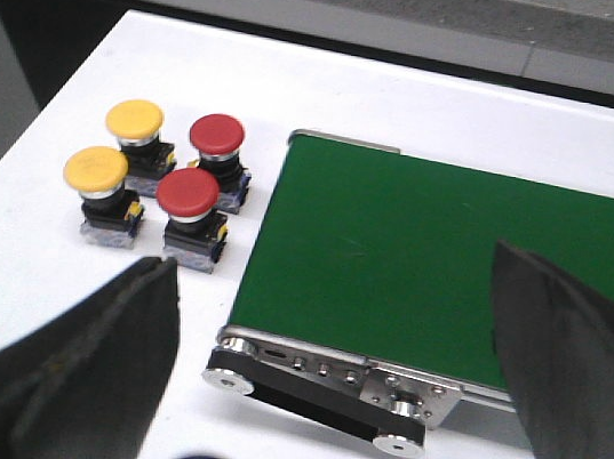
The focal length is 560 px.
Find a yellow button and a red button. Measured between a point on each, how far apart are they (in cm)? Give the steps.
Yellow button: pixel (97, 168), depth ≈ 35.5 cm
Red button: pixel (186, 193), depth ≈ 34.8 cm
Gap across the image ≈ 6.0 cm
Depth gap = 35.5 − 34.8 = 0.7 cm
Straight-line distance = √(gap across the image² + depth gap²) = √(6.0² + 0.7²) = 6.0 cm
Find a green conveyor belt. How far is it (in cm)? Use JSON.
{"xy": [372, 256], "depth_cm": 33.8}
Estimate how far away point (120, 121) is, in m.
0.385
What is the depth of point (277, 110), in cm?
51.2
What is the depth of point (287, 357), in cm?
30.2
